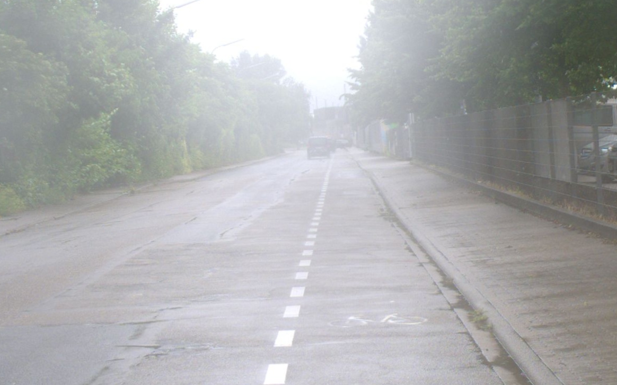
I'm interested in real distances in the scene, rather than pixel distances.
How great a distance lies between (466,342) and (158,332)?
260 centimetres

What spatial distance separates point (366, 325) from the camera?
45.4ft

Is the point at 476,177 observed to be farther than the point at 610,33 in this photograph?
Yes

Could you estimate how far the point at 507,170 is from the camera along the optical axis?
130ft

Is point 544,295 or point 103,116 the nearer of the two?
point 544,295

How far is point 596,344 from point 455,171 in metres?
41.7

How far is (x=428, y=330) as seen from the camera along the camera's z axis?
13325mm

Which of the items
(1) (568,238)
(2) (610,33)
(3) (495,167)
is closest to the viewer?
(1) (568,238)

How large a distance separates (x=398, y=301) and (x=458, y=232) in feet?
31.7

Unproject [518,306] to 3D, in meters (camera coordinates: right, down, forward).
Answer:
(1.66, 0.89, 14.32)

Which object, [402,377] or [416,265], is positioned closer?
[402,377]

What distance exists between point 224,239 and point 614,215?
5.85 metres

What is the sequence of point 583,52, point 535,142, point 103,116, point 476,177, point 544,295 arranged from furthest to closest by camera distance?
1. point 103,116
2. point 476,177
3. point 535,142
4. point 583,52
5. point 544,295

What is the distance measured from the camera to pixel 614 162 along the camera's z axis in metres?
23.2

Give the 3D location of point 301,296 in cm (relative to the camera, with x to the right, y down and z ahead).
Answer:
(-7, 94, 1664)

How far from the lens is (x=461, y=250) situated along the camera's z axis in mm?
21714

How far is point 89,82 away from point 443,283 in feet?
121

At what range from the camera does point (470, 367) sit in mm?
11175

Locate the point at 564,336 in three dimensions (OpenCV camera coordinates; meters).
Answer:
(1.75, 0.98, 12.39)

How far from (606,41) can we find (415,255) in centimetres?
919

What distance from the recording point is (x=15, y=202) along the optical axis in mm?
45774

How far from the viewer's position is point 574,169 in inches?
1082

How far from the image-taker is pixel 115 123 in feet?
202
